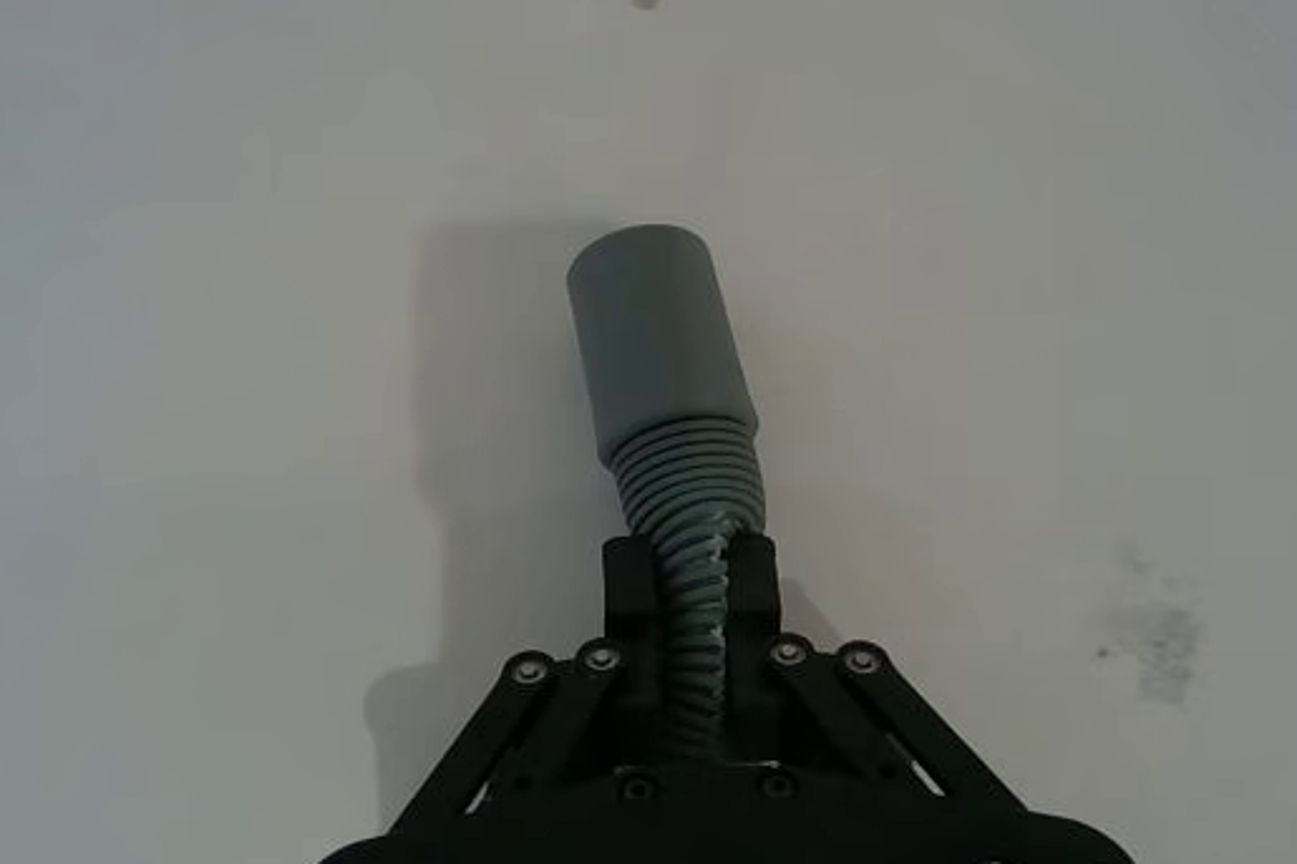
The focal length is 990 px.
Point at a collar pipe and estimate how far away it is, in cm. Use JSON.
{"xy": [656, 351], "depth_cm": 18.2}
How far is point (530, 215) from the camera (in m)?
0.221
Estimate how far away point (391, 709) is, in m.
0.187
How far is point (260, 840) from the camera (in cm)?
18.0
